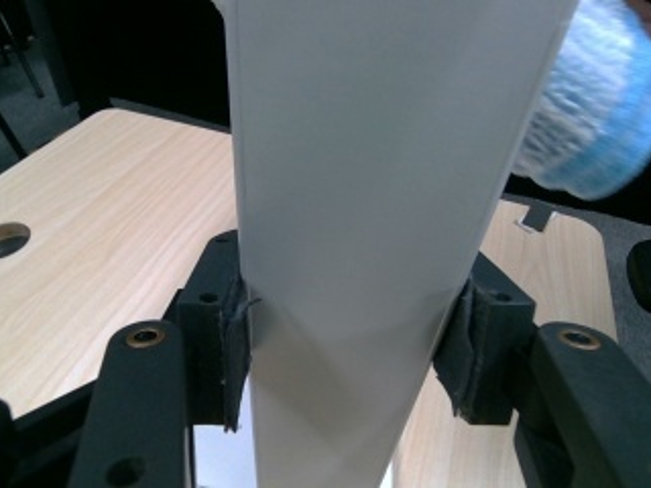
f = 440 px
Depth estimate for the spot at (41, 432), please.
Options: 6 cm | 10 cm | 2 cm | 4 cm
6 cm
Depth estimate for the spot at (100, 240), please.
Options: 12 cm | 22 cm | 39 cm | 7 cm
39 cm
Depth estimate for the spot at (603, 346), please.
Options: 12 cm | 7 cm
7 cm
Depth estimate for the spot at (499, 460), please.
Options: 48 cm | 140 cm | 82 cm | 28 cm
28 cm
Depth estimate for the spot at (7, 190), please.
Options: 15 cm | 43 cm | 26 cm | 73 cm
43 cm
